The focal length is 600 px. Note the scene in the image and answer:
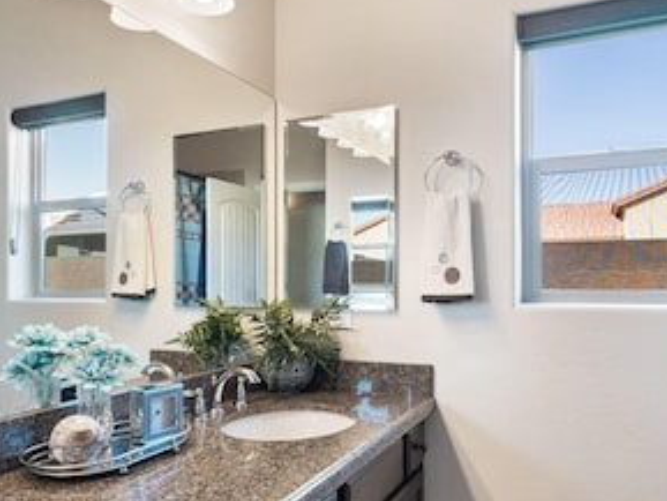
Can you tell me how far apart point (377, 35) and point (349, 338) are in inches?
39.8

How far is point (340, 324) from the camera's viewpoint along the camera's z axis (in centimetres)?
201

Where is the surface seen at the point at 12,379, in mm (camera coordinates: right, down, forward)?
(-650, 264, 1193)

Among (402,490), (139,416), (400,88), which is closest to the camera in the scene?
(139,416)

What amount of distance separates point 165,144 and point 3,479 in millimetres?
949

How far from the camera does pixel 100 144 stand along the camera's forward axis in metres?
1.44

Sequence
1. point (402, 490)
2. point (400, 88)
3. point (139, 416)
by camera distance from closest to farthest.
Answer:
point (139, 416), point (402, 490), point (400, 88)

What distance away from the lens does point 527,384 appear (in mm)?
1750

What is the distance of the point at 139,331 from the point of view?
1.56 metres

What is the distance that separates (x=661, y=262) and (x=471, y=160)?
0.62 metres

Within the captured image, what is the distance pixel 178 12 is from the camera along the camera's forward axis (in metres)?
1.73

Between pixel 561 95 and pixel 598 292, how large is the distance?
61 cm

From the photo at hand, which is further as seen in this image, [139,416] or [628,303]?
[628,303]

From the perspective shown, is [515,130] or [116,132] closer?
[116,132]

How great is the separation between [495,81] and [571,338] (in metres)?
0.79

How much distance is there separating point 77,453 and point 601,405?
4.45 feet

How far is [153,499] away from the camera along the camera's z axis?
1.00 m

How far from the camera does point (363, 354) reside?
1972 millimetres

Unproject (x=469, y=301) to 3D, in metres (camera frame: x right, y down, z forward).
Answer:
(0.41, 0.16, 1.82)

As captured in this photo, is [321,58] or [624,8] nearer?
[624,8]

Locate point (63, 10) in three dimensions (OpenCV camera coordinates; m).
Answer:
(-0.61, -0.53, 1.36)

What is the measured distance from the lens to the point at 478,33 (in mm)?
1864

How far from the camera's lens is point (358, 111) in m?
2.03
